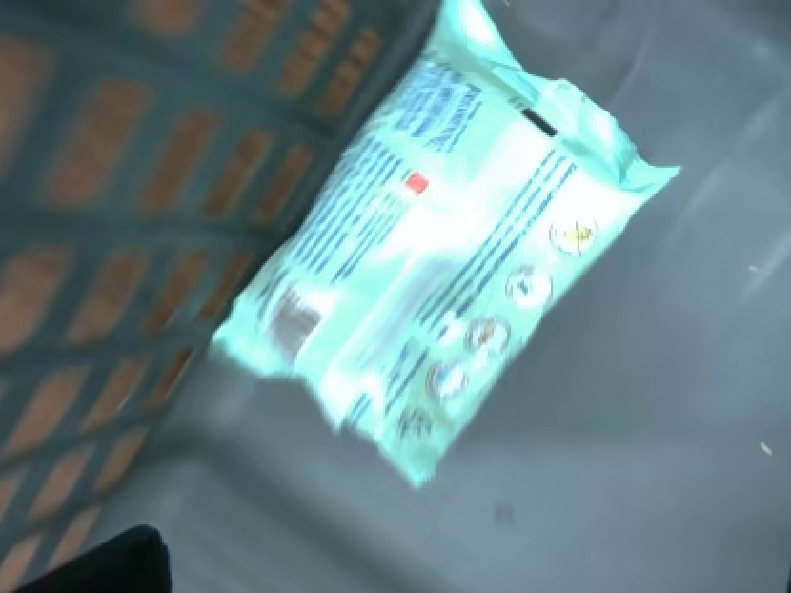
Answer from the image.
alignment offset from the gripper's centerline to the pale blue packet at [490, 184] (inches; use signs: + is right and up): (0.3, 1.4)
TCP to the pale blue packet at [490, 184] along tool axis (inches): 4.2
